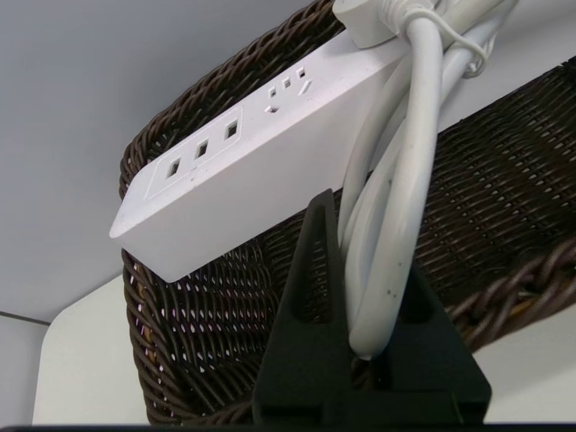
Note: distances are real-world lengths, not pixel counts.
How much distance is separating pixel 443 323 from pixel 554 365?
124mm

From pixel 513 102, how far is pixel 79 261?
0.36 metres

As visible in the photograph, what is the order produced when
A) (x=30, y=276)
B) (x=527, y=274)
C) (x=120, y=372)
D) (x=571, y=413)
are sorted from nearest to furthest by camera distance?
(x=527, y=274)
(x=571, y=413)
(x=120, y=372)
(x=30, y=276)

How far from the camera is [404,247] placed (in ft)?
0.29

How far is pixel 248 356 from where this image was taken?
20.5 centimetres

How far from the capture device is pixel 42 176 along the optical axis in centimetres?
26.8

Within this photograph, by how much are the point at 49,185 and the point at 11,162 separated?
27 millimetres

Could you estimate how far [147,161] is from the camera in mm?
246

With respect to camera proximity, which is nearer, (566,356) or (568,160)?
(566,356)

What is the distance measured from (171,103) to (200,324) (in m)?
0.14

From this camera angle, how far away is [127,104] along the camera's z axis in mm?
245

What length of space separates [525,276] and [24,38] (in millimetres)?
251

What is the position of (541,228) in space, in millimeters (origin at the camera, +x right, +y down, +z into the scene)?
(139, 7, 203)

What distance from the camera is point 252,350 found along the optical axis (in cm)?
21.1

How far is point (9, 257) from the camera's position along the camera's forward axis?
1.030 ft

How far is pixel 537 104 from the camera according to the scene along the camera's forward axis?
0.767 ft

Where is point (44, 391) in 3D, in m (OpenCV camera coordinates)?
(-0.211, 0.153, 0.346)

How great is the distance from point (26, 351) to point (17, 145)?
0.719 feet

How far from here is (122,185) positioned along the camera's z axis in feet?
0.77

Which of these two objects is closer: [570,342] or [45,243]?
[570,342]

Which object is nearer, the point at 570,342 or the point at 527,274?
the point at 527,274

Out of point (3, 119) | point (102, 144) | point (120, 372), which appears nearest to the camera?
point (3, 119)

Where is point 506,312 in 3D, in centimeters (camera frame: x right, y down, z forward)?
(6.7, 3.0, 11.3)
